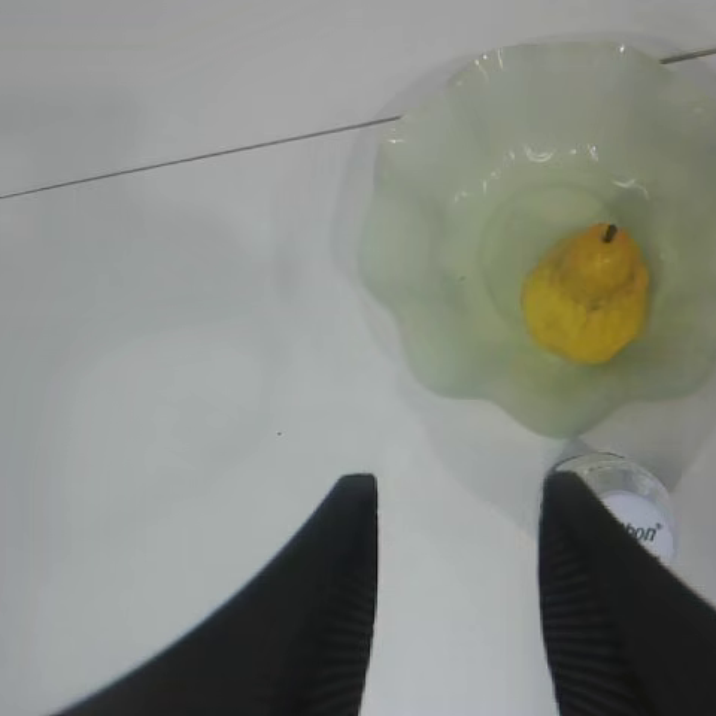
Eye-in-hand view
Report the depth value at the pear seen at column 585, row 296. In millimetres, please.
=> 368
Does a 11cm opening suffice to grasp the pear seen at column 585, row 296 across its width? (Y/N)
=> Y
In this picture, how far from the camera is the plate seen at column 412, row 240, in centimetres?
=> 42.7
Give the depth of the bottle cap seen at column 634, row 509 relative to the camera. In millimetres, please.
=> 242
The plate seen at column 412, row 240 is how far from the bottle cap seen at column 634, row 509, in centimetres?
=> 23.1
